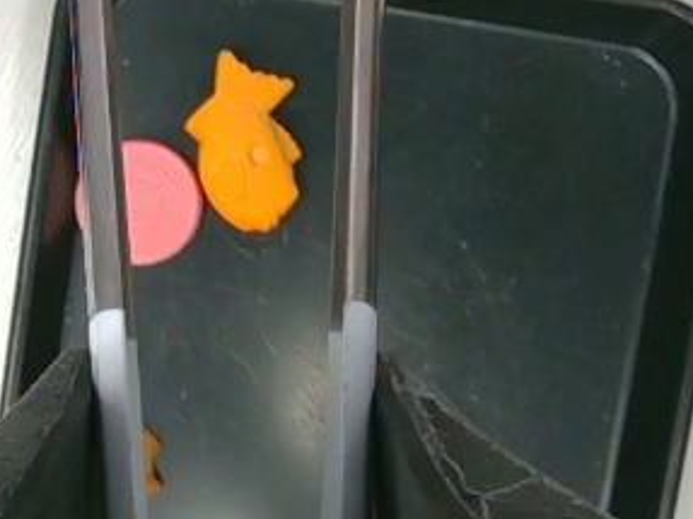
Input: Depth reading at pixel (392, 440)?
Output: That's 11.2 cm.
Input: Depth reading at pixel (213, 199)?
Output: That's 36.7 cm.
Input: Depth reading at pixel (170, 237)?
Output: That's 37.1 cm.
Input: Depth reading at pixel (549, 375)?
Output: That's 39.8 cm.
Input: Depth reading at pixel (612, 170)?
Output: That's 39.5 cm.
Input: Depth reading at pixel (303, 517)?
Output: That's 39.1 cm.
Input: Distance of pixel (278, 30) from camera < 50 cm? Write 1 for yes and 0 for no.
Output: 1
